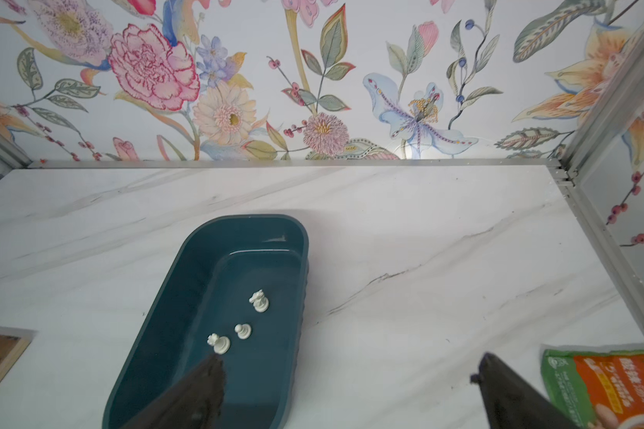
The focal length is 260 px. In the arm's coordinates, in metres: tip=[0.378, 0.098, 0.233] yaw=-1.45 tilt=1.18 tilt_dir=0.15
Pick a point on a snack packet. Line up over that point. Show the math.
Snack packet: pixel (630, 401)
Going straight down, the gripper lands at: (363, 423)
Error right in the picture ≈ 0.254 m
Error up in the picture ≈ 0.010 m
Picture right, in the arm's axes = (cos(yaw), sin(yaw)) = (cos(-1.45), sin(-1.45)) = (0.121, -0.993)
Picture up, in the arm's axes = (-sin(yaw), cos(yaw)) = (0.993, 0.121)
Move = error right × picture right + error up × picture up = 0.254 × (0.121, -0.993) + 0.010 × (0.993, 0.121) = (0.041, -0.251) m
New position = tip + move = (0.378, 0.098) + (0.041, -0.251) = (0.419, -0.153) m
Length of the move = √(0.041² + (-0.251)²) = 0.254 m
Already lined up (within 0.02 m)? 0.254 ≥ 0.02, so no
